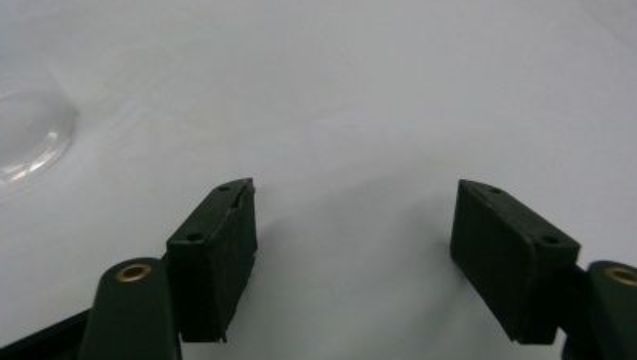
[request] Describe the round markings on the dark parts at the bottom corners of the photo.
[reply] gold-coloured rings around holes
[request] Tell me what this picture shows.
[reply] Two black gripper fingers are held apart over a pale, plain surface, with part of a clear, round object at the left edge.
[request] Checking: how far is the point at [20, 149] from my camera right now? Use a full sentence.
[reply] The distance between the lens and the point at [20, 149] is 14.2 cm.
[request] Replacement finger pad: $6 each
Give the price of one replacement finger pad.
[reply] $6
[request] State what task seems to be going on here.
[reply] unclear; the open gripper is holding nothing
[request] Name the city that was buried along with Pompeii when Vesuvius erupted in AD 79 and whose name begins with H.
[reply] Herculaneum
